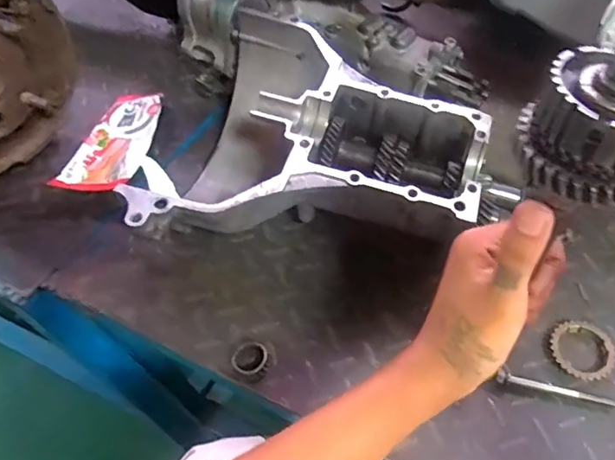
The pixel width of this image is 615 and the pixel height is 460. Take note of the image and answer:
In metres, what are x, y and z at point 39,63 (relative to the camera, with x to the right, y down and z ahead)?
(-0.303, -0.192, 0.637)

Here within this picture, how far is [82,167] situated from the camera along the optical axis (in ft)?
2.148

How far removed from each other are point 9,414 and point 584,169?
1315mm

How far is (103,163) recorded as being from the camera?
651 millimetres

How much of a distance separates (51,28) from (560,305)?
63.5cm

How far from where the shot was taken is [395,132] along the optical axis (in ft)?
1.791

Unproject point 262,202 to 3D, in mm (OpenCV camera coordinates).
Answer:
(-37, -24, 454)

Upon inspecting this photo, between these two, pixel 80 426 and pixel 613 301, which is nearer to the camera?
pixel 613 301

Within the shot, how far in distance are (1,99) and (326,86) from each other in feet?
1.179

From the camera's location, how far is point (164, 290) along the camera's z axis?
548 millimetres

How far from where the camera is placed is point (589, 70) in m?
0.200

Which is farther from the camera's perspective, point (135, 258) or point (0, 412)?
point (0, 412)

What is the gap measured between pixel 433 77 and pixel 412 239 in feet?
0.711

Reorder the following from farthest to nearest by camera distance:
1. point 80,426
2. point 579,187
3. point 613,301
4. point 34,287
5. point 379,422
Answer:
point 80,426
point 34,287
point 613,301
point 379,422
point 579,187

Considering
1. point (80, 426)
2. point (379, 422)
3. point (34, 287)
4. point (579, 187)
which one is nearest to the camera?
point (579, 187)

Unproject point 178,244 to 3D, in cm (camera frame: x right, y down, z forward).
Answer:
(-13.4, 1.4, 57.7)

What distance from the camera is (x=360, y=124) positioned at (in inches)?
21.70

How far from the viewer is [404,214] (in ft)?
1.542

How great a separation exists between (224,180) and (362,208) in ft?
0.635

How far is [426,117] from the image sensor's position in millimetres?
517

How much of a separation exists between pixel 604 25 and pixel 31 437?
1.297m

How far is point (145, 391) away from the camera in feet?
3.249

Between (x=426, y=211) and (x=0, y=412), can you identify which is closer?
(x=426, y=211)
